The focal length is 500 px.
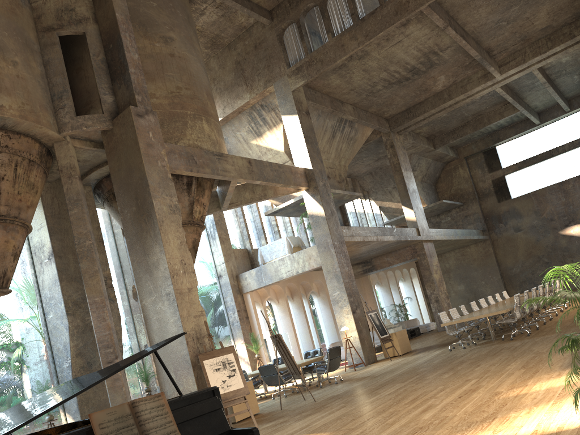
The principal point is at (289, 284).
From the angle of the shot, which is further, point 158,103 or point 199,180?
point 199,180

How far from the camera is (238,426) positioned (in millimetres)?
9585

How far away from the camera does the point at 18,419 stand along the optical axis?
88.8 inches

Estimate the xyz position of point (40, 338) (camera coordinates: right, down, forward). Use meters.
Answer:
(-22.41, 4.87, 44.71)

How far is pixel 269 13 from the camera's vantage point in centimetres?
1583

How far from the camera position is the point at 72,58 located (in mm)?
12008

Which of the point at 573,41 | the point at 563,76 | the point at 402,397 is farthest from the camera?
the point at 563,76

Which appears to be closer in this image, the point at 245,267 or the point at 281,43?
the point at 281,43

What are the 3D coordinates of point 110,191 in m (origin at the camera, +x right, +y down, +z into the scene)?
(-4.47, -2.32, 12.38)

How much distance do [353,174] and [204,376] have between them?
777 inches

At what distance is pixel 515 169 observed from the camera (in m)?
27.3

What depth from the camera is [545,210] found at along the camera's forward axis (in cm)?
2659

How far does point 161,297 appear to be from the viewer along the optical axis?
9.46 m

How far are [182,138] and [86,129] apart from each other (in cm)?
265

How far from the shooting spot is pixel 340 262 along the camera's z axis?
15141 millimetres

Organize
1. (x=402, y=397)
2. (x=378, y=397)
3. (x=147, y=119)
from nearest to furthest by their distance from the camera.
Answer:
(x=402, y=397) < (x=378, y=397) < (x=147, y=119)

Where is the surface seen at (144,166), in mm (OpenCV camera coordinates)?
(-2760, -2242, 9456)

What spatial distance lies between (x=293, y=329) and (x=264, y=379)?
6.92 metres

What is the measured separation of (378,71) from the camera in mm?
17010

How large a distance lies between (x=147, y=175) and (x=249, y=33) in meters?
9.45

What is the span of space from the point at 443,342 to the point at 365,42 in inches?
363

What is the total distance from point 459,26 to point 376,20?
334 centimetres

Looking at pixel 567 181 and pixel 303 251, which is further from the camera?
pixel 567 181
